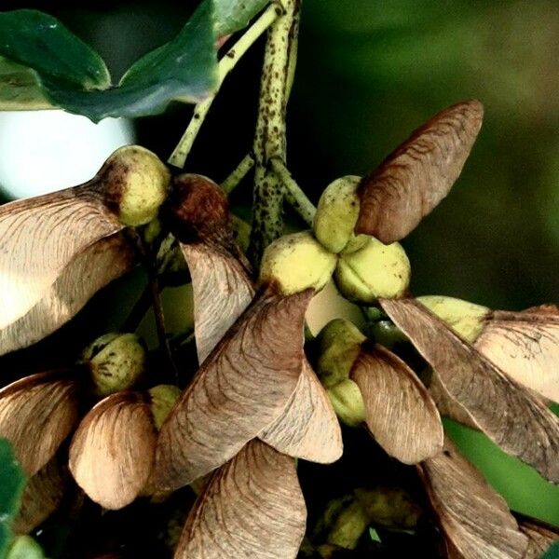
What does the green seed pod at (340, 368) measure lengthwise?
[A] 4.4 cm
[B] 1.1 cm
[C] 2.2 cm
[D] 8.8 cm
B
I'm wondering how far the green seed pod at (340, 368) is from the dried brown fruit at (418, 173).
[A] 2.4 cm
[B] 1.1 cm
A
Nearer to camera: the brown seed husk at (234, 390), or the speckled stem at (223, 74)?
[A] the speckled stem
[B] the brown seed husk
B
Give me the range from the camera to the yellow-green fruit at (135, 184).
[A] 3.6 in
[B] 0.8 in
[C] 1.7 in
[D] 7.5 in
D
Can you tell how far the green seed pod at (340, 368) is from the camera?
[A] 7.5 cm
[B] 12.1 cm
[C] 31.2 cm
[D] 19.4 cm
D
